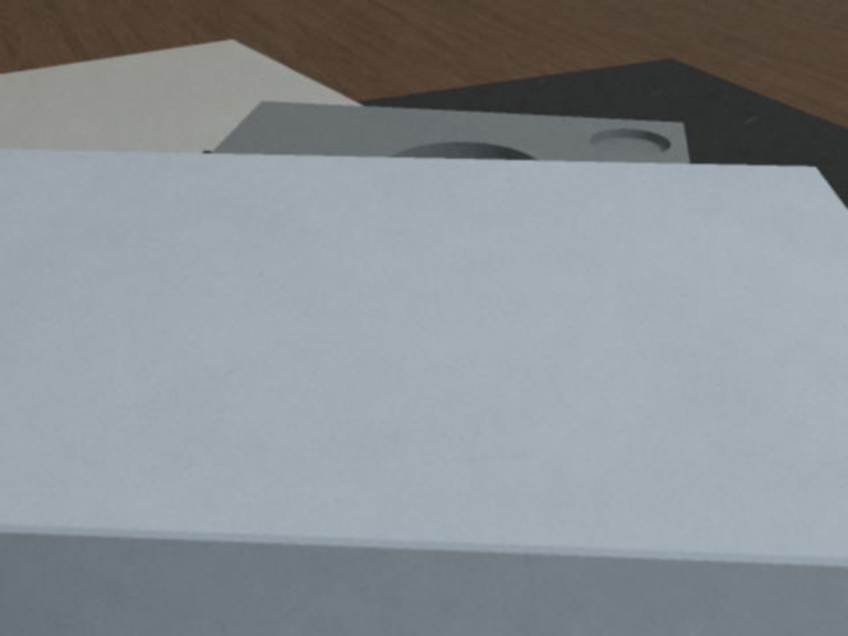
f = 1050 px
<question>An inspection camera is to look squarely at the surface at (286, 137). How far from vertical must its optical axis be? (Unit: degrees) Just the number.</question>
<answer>0</answer>
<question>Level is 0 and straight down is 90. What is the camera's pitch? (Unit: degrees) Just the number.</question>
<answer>29</answer>
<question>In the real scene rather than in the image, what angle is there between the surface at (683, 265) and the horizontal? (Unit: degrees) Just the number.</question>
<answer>0</answer>
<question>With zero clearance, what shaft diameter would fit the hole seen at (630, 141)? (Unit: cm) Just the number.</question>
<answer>2.8</answer>
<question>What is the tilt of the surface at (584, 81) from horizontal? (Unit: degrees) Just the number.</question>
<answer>0</answer>
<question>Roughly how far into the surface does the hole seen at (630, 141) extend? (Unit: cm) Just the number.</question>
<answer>0.3</answer>
